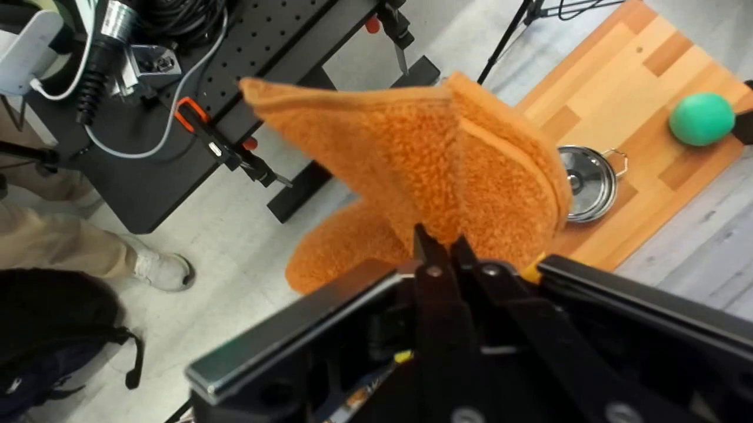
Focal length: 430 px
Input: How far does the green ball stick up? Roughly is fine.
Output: 4 centimeters
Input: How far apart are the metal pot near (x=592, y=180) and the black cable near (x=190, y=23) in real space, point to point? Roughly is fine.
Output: 51 centimeters
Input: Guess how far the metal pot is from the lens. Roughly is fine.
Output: 53 centimeters
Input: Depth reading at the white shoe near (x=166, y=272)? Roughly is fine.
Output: 110 centimeters
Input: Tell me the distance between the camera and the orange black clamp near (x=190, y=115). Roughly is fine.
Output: 48 centimeters
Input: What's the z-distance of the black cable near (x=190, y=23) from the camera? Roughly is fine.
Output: 49 centimeters
